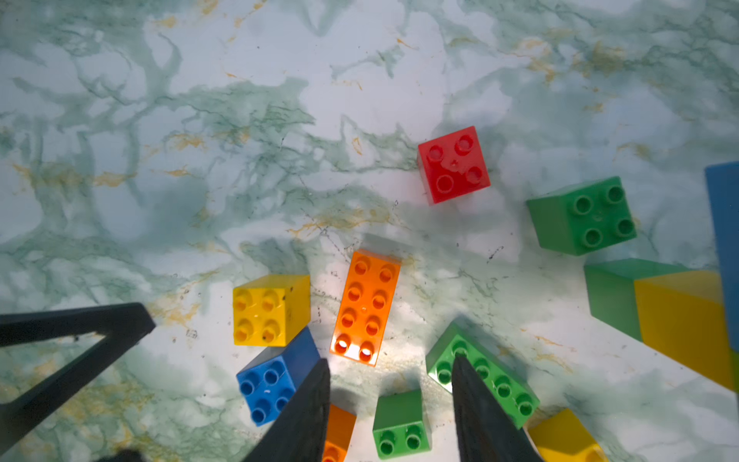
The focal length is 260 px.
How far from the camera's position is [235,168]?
0.191m

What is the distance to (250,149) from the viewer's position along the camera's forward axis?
0.190 metres

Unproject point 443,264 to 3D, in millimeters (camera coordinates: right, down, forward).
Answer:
(42, 25, 180)

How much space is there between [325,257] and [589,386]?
0.198 m

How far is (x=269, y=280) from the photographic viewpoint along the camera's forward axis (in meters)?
0.173

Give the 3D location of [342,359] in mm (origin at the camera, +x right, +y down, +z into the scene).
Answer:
(-30, 90, 187)

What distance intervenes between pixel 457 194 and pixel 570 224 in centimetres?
6.0

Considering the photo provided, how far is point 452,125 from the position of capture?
0.583 ft

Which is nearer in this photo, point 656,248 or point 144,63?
point 656,248

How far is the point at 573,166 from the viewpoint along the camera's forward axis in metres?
0.172

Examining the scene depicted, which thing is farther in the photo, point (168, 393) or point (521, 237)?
point (168, 393)

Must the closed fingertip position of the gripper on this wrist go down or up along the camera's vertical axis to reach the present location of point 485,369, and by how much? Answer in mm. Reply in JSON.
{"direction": "down", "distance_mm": 31}

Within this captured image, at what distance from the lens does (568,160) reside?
172 mm

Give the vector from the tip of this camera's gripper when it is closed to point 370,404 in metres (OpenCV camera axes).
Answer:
(-0.010, 0.069, 0.091)

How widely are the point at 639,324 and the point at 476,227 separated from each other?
0.313ft

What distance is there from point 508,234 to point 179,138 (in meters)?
0.249

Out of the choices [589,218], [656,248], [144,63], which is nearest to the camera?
[589,218]

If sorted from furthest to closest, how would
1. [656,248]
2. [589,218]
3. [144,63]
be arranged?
[144,63] → [656,248] → [589,218]

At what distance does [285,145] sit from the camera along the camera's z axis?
18.7 centimetres

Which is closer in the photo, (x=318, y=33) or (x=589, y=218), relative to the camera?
(x=589, y=218)

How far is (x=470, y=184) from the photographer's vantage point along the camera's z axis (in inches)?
5.53

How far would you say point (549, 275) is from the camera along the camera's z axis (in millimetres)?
175

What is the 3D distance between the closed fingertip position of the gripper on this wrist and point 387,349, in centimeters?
9.5

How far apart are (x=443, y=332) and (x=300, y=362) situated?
0.097 metres

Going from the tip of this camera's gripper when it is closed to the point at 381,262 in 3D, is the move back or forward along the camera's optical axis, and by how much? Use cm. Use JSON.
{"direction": "forward", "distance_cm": 6.9}

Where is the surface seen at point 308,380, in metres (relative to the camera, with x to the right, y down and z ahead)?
(-0.023, 0.043, 0.077)

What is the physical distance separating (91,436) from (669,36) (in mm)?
498
